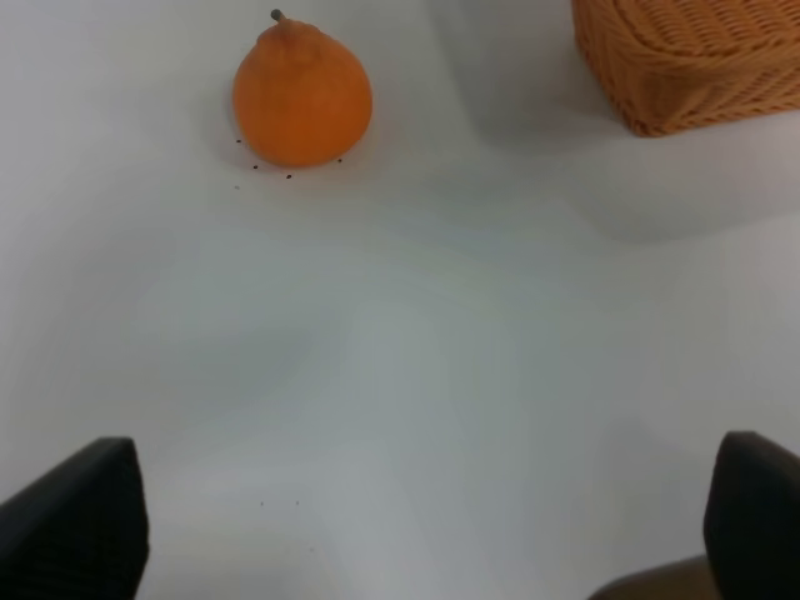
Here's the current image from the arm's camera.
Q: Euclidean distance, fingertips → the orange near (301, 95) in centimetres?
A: 34.0
